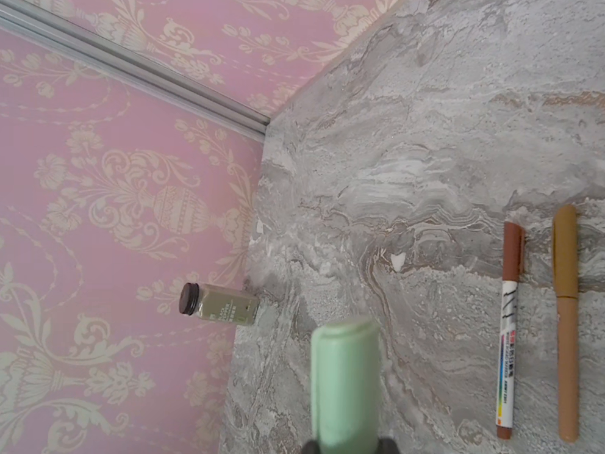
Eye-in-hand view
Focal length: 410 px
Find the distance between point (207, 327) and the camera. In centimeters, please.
74.7 centimeters

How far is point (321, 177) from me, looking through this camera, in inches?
22.8 inches

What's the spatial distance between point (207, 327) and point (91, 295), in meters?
0.185 meters

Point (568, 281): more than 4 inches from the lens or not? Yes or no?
yes

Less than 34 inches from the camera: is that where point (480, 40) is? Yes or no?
yes

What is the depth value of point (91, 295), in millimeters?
669 millimeters

